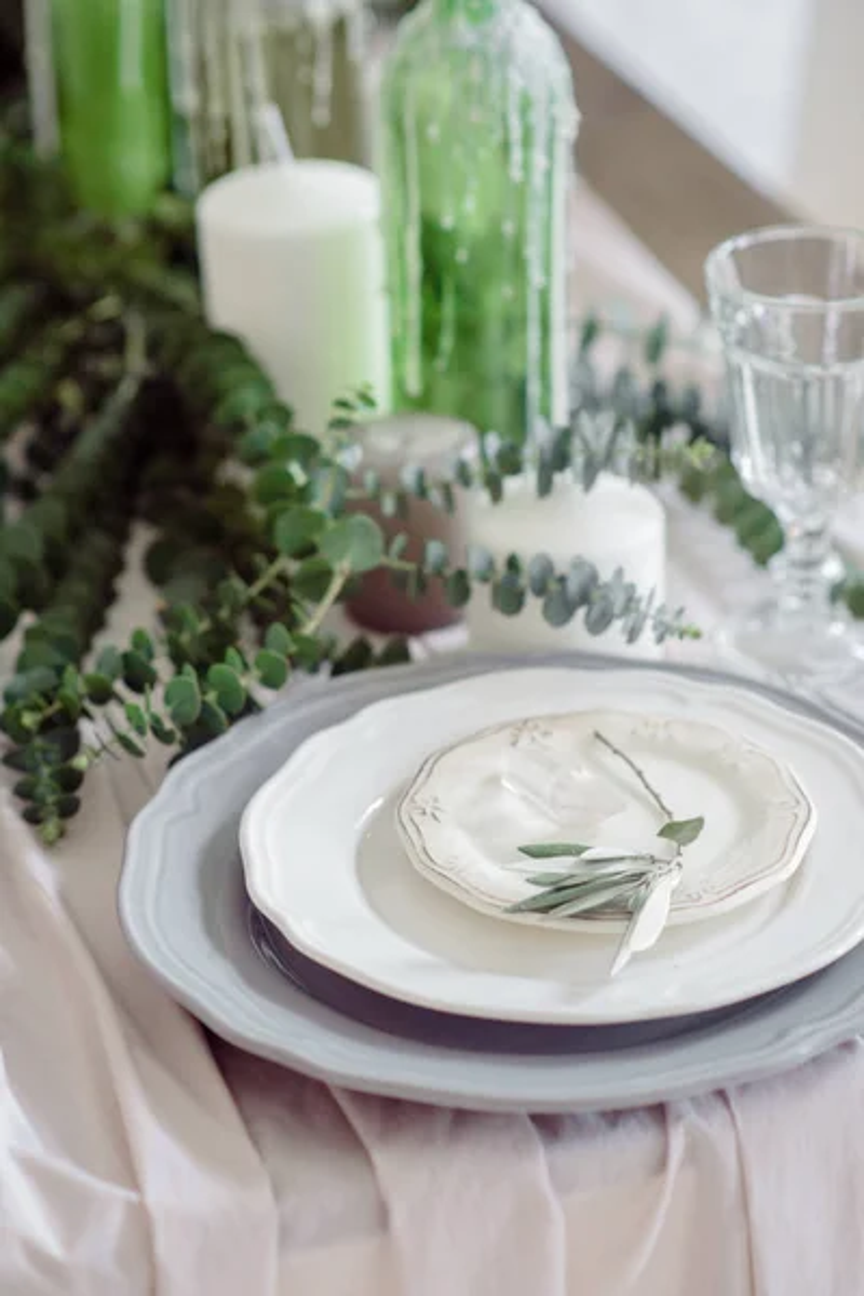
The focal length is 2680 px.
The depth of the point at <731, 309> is 1.154 metres.
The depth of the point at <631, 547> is 1.123 metres.
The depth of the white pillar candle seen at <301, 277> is 1.330 metres.
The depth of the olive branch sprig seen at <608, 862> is 0.931 metres.
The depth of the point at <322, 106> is 1.526 metres.
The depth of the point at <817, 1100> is 0.907 metres.
